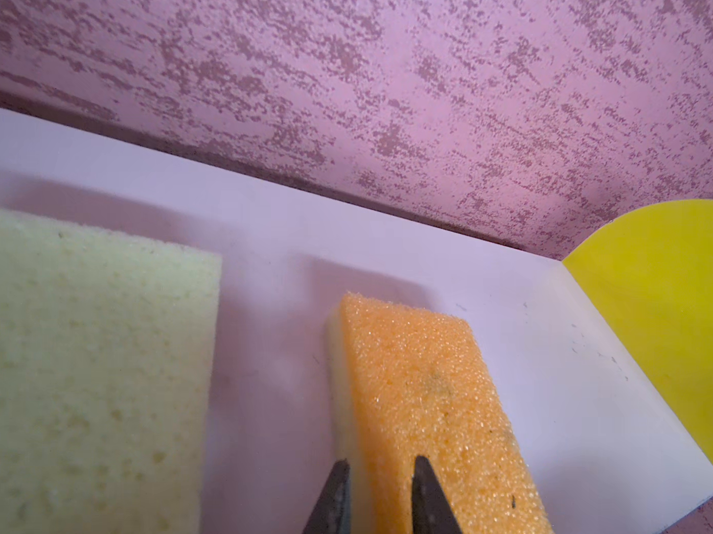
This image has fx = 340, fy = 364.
Between the spot at pixel (386, 105) and the spot at pixel (53, 434), the more distant from the lens is the spot at pixel (386, 105).
Between the spot at pixel (269, 15) and the pale yellow sponge @ (54, 372), the more distant from the lens is the spot at pixel (269, 15).
Between the spot at pixel (418, 45) and the spot at pixel (238, 377), the more distant from the lens is the spot at pixel (418, 45).
Between the spot at pixel (108, 475) and the spot at pixel (307, 236), the more distant from the lens is the spot at pixel (307, 236).
